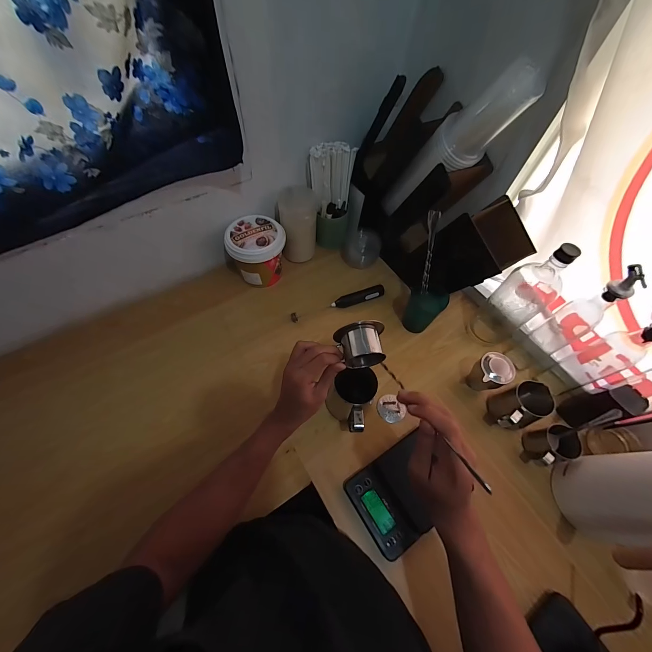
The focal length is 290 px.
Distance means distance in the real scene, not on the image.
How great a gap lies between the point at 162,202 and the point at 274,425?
1.549ft

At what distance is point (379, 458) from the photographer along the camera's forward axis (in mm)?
519

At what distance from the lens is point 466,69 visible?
1.674 feet

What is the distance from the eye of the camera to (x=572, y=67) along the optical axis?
38.6 centimetres

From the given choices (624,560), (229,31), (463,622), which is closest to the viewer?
(463,622)

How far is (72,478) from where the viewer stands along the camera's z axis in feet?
1.673

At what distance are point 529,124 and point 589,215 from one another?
0.177 metres

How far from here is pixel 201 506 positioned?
359 millimetres

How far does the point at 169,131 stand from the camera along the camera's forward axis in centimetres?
47.6

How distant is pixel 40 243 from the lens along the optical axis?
1.630 ft

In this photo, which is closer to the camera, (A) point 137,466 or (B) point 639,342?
(B) point 639,342

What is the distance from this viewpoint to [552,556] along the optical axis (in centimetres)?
47.0

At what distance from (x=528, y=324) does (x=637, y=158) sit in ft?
1.160

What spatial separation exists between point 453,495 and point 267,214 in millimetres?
659

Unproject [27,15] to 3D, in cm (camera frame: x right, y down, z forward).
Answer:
(-33.4, -34.7, 32.1)

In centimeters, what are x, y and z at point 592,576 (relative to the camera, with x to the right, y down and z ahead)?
(42.6, 40.1, 45.8)

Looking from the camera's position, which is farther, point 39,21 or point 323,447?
point 323,447

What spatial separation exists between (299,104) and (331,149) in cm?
10.1

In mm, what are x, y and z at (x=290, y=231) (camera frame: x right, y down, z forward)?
(-86, -227, 691)

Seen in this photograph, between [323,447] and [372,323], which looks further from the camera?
[323,447]

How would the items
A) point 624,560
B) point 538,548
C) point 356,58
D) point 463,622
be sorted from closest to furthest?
point 463,622 < point 624,560 < point 538,548 < point 356,58

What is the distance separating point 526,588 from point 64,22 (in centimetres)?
97.6

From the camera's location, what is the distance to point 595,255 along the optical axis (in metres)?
0.450
